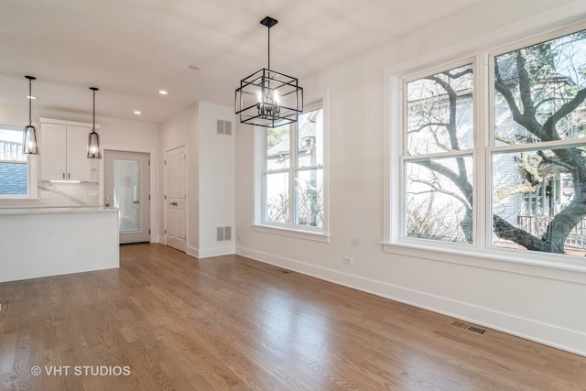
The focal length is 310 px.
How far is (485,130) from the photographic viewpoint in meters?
2.84

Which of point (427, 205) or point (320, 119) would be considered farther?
point (320, 119)

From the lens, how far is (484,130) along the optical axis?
9.32 feet

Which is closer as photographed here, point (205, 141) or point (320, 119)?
point (320, 119)

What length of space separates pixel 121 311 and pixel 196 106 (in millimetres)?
3861

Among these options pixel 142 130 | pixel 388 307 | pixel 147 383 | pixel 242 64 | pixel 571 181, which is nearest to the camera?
pixel 147 383

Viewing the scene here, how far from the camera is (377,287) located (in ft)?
11.8

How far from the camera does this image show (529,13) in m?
2.52

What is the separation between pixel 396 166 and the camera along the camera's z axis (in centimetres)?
350

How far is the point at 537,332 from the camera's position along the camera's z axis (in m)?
2.47

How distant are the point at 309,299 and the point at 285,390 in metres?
1.61

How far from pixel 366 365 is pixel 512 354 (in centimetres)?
112

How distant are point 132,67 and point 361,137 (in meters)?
3.19

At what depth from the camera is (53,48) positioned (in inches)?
141

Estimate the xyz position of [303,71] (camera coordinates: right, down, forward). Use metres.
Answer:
(0.15, -1.77, 4.39)

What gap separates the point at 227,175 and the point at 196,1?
11.5 feet

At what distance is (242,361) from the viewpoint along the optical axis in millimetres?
2193

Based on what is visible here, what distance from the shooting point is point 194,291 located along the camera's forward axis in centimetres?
374

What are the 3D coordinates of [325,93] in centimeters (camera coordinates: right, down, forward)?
(45, -140, 424)

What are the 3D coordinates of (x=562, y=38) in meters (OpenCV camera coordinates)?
(2.19, -1.27, 2.49)

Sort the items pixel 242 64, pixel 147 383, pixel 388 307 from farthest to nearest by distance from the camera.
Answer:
pixel 242 64 > pixel 388 307 > pixel 147 383

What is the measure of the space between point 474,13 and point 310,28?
1.54m
